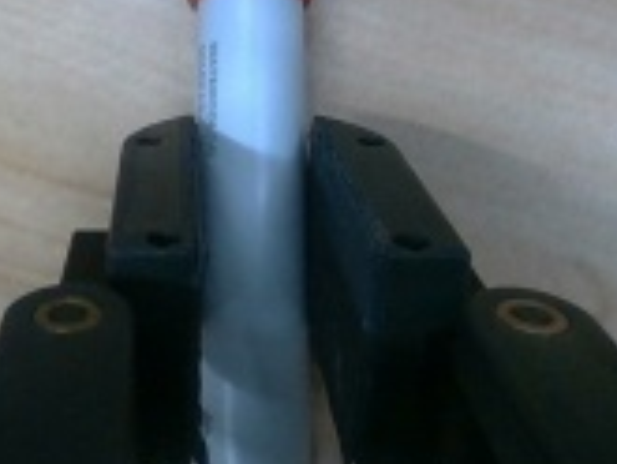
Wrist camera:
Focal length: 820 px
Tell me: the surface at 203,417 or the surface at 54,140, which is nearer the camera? Of the surface at 203,417 and the surface at 54,140, the lower depth value goes to the surface at 203,417.
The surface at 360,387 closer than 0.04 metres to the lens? No
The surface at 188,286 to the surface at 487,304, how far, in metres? The distance separating the surface at 188,286 and the surface at 487,304 is roughly 0.026 metres.
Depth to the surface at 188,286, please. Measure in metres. Relative to the camera, the surface at 188,286 sits at a depth of 0.074 metres.
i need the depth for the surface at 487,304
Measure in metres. The estimated depth of the surface at 487,304 from the camera is 0.076 metres.
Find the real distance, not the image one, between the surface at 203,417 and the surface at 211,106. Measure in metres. The distance separating the surface at 203,417 and the surface at 211,106 is roughly 0.034 metres.
